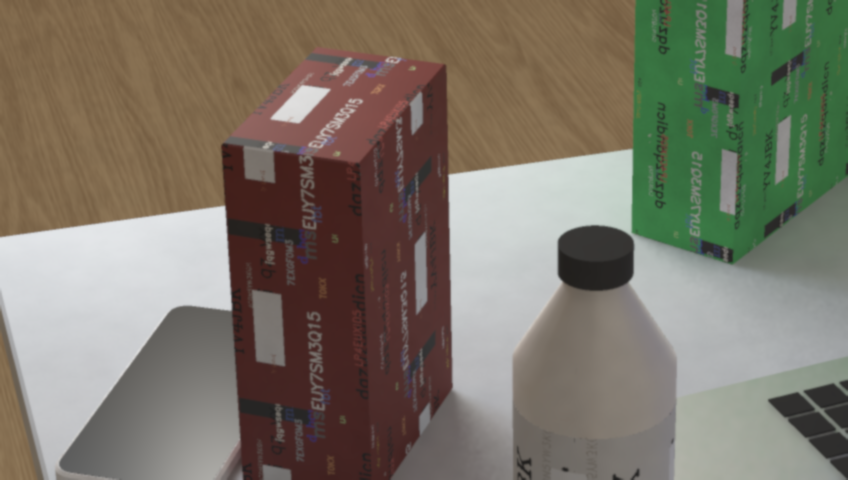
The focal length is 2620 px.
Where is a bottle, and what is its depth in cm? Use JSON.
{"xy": [594, 373], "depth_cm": 101.8}
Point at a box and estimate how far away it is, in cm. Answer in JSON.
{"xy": [340, 266], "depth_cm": 111.7}
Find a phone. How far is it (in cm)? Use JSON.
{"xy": [166, 408], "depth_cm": 123.2}
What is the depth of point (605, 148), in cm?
307.5
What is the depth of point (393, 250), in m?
1.145
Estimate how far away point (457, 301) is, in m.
1.332
